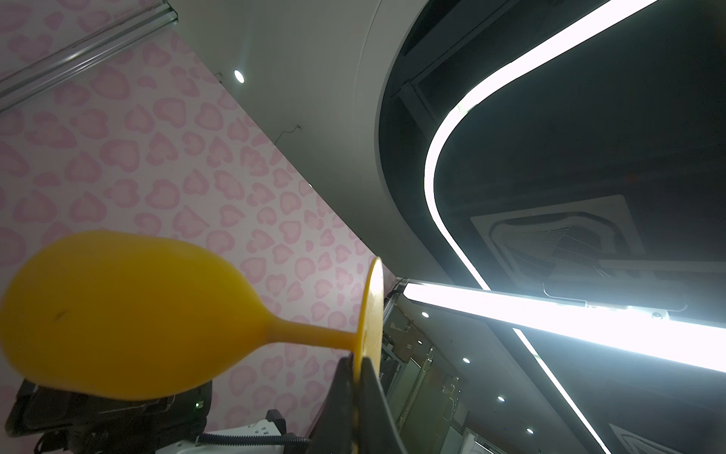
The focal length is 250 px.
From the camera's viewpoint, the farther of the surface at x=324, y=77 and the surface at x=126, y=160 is the surface at x=324, y=77.
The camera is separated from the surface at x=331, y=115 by 7.2 feet.
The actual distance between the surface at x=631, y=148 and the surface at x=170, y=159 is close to 7.2 feet.
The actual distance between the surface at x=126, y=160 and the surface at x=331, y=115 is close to 5.9 feet.
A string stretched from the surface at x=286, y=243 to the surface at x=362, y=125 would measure 5.1 feet.
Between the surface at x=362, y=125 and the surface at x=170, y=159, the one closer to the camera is the surface at x=170, y=159.
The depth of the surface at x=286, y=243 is 2.6 feet.
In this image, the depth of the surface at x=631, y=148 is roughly 4.7 feet.
